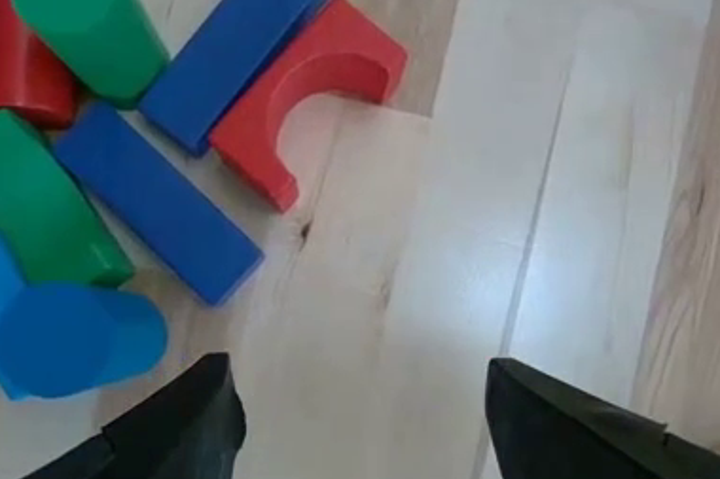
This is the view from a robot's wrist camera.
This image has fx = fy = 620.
1. From the camera's view, is my hand to the right of the green cylinder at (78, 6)? Answer yes or no.
yes
2. Consider the red curved block at (343, 57). Is the green cylinder to its right or its left in the image?
left
